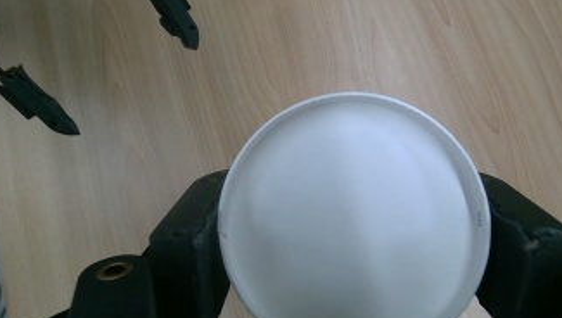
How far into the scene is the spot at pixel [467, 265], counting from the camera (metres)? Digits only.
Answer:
0.072
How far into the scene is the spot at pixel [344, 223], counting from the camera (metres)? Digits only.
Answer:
0.077
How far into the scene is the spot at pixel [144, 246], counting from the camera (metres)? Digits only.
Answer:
0.303
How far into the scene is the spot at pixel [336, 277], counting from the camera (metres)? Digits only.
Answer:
0.076
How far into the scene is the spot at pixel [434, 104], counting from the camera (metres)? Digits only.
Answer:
0.292
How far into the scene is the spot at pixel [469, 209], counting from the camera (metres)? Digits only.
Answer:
0.074
